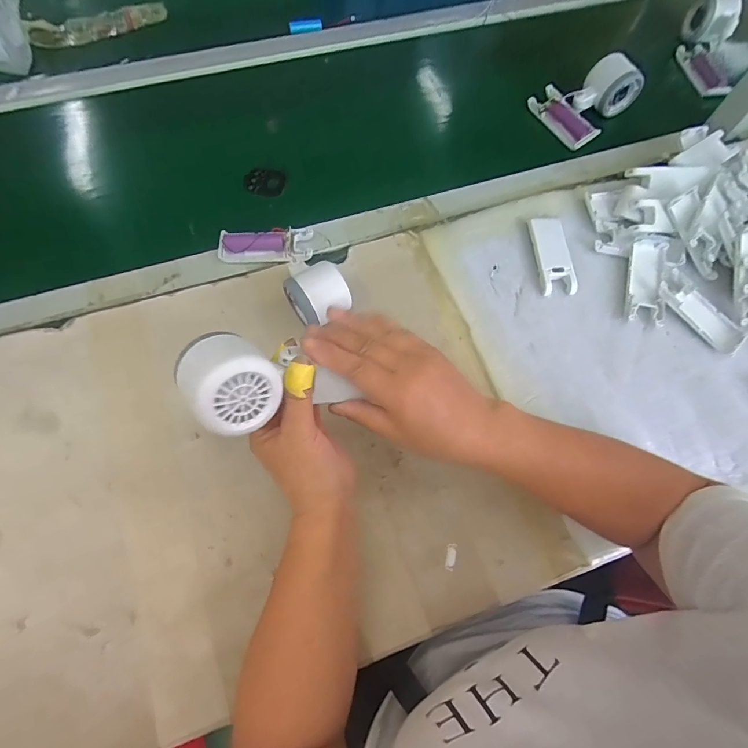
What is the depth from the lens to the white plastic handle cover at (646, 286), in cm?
47.5
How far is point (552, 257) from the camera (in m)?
0.470
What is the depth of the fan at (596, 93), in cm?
56.3
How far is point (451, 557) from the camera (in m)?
0.379
